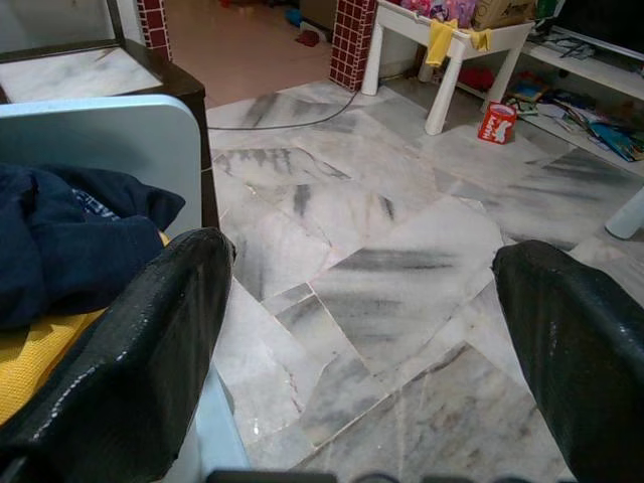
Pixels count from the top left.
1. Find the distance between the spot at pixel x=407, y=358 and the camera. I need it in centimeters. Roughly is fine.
It's 96 centimeters away.
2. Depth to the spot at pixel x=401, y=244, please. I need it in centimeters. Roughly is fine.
It's roughly 123 centimeters from the lens.
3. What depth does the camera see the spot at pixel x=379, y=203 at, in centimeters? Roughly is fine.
The spot at pixel x=379, y=203 sits about 135 centimeters away.
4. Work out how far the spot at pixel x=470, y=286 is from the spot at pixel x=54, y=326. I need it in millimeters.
~1089 millimeters
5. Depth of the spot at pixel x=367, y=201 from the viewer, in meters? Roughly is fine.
1.36 meters from the camera.
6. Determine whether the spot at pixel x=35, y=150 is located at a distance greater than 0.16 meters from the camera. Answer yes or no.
Yes
